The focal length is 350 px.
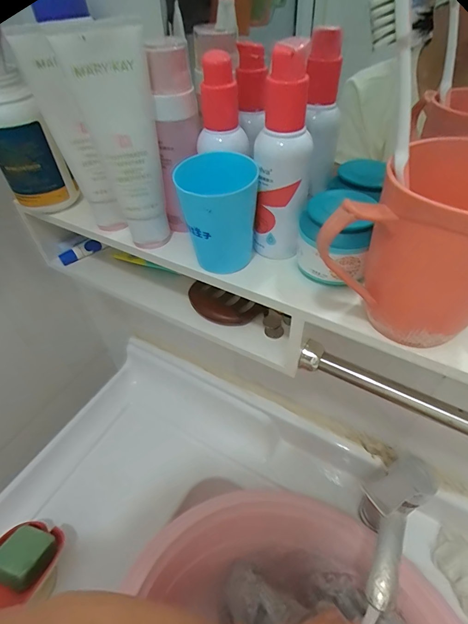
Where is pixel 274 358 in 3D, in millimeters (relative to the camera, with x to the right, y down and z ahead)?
(40, 47, 350)

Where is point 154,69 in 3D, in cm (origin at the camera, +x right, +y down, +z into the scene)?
(-5.7, -17.5, 25.2)

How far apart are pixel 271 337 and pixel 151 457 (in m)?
0.401

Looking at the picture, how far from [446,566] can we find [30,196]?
687 millimetres

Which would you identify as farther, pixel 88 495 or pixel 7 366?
pixel 7 366

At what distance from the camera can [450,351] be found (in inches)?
9.43

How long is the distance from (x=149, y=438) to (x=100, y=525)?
0.149 m

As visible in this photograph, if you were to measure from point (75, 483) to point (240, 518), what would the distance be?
289mm

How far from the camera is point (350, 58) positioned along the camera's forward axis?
166.8 centimetres

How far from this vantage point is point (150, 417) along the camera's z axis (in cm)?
66.0

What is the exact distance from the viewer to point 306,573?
1.677 feet

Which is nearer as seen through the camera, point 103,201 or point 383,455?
point 103,201

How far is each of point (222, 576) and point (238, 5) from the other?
3.137 ft

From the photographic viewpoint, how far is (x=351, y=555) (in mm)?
505

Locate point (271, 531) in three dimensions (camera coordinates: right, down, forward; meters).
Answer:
(0.055, 0.324, 0.516)

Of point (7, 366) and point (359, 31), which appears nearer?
point (7, 366)

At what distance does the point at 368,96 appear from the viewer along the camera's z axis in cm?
59.3

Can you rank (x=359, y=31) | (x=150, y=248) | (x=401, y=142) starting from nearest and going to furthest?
(x=401, y=142) < (x=150, y=248) < (x=359, y=31)

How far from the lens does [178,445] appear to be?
633 mm

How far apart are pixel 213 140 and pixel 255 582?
537 mm

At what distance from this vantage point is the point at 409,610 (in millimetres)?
429

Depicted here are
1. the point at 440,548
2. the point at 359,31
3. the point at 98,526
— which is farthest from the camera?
the point at 359,31

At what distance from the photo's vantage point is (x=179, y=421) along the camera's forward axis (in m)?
0.651
